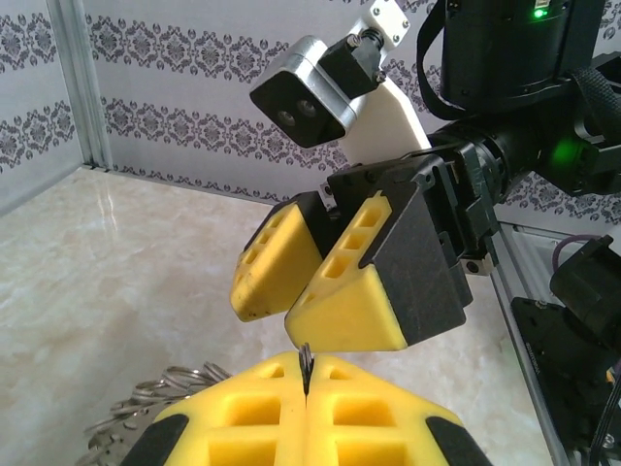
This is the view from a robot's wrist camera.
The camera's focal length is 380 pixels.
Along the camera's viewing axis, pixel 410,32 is 0.547m out.
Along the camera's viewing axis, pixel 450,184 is 0.151m out.
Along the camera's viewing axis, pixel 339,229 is 0.215m out.
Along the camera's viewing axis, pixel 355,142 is 0.190m out.
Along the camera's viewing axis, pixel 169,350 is 0.389m out.
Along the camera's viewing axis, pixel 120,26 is 0.619m out.
